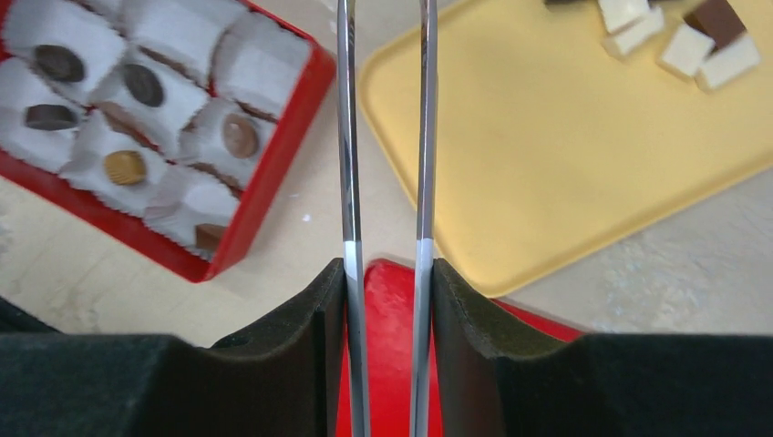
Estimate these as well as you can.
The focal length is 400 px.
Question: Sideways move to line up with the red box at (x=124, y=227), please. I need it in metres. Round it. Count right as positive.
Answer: -0.21

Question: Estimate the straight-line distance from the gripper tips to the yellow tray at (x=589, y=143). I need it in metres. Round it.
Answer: 0.24

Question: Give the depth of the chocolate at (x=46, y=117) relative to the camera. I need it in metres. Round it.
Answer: 0.32

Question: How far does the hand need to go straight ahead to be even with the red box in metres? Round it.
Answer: 0.11

